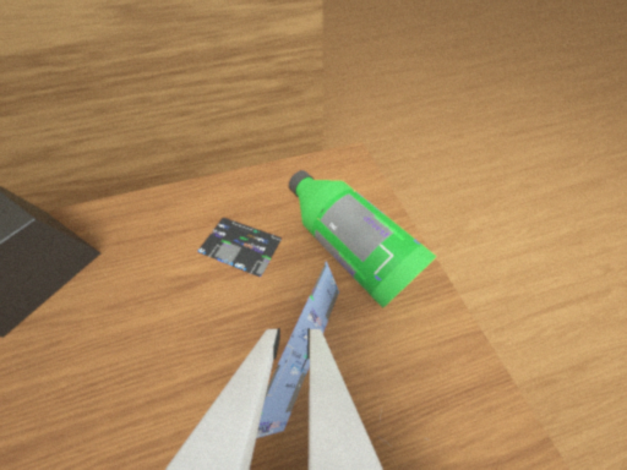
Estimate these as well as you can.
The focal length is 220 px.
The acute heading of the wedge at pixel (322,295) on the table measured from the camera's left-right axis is 65°.
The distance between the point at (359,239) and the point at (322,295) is 2.3 inches.
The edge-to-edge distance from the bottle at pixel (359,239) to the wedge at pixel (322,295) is 0.6 inches.
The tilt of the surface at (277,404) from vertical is 14°.
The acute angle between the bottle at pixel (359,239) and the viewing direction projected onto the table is 36°.
